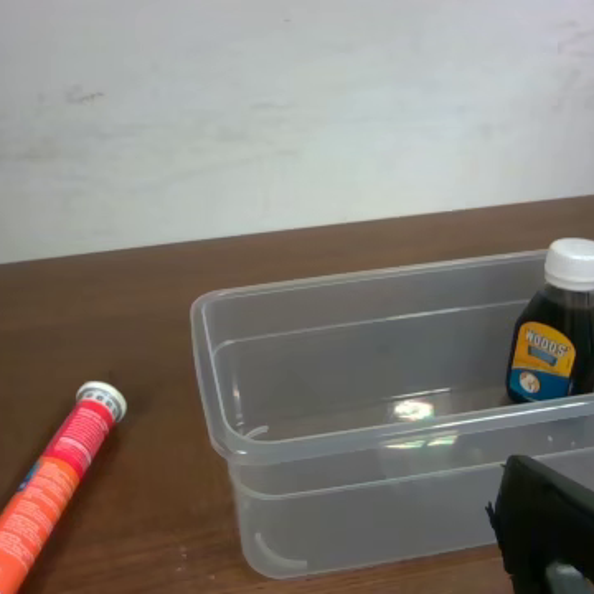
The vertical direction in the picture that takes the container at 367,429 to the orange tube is down.
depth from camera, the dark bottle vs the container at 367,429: farther
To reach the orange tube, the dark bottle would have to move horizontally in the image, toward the left.
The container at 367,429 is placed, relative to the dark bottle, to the left in this shot.
